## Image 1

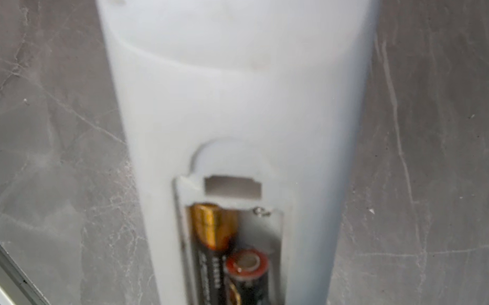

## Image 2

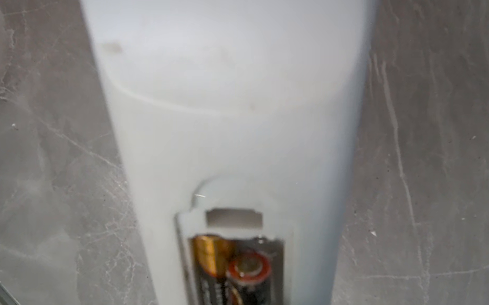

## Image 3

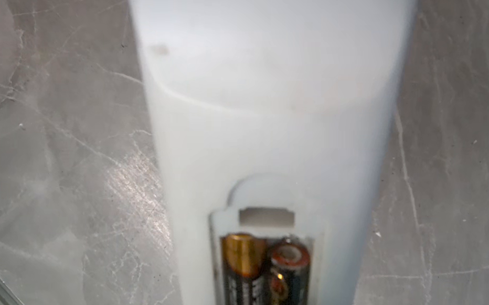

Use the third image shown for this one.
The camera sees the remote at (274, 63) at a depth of 6.0 centimetres.
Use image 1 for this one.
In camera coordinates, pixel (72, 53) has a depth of 22.8 centimetres.
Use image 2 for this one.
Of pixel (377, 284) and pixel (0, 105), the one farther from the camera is pixel (0, 105).
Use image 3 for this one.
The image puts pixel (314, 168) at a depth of 6.8 centimetres.
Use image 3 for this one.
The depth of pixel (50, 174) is 23.1 centimetres.
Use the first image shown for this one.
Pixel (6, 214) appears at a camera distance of 25.0 centimetres.
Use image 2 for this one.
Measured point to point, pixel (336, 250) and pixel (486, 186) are 14.7 centimetres apart.
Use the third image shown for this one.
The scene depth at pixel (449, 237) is 19.4 centimetres.
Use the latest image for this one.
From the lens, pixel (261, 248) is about 8.2 centimetres away.
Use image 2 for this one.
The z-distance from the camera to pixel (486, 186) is 18.1 centimetres.
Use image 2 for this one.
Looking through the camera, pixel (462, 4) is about 17.4 centimetres away.
